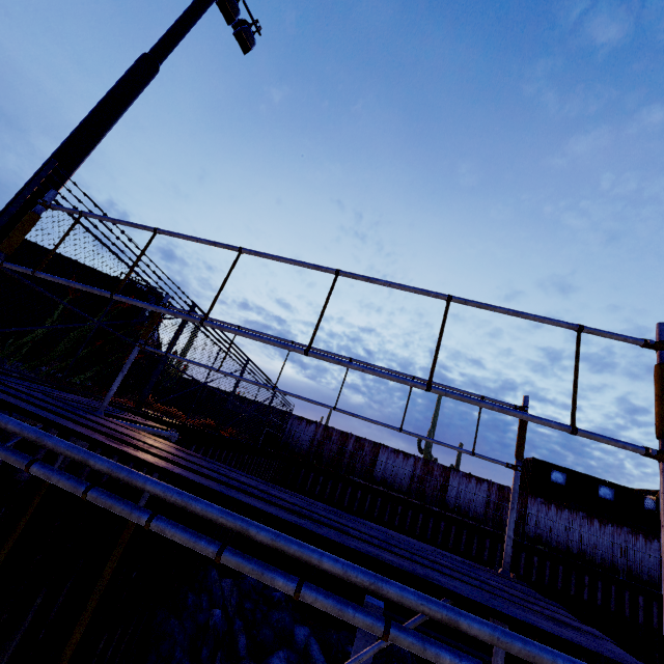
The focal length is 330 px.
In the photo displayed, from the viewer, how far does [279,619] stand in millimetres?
13016

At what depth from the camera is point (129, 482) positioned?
1.52m

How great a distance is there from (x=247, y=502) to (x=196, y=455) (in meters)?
1.25

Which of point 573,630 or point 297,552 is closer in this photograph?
point 297,552

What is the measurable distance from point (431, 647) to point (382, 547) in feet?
1.85

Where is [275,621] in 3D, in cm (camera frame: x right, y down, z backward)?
(-220, 1128, -1291)

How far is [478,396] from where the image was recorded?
296 centimetres

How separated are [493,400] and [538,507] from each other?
62.9 ft

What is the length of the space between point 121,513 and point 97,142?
633 centimetres

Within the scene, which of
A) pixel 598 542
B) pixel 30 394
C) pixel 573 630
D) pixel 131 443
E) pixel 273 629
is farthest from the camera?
pixel 598 542

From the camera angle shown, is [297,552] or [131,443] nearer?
[297,552]

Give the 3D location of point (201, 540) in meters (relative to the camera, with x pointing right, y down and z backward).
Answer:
(-0.55, 0.87, -1.39)

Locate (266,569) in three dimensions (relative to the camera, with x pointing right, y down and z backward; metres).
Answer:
(-0.26, 0.95, -1.33)

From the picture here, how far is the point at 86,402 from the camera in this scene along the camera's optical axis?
162 inches

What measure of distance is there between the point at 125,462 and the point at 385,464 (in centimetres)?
1526

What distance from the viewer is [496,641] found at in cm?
117

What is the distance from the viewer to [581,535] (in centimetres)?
1667

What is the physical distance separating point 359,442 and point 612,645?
740 inches

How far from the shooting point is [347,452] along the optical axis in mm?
19344

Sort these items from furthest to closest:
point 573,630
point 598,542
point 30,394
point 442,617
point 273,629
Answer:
point 598,542, point 273,629, point 30,394, point 573,630, point 442,617

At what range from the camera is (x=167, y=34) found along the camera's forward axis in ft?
20.6

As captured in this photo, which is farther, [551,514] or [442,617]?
[551,514]

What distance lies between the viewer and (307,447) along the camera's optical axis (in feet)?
64.6
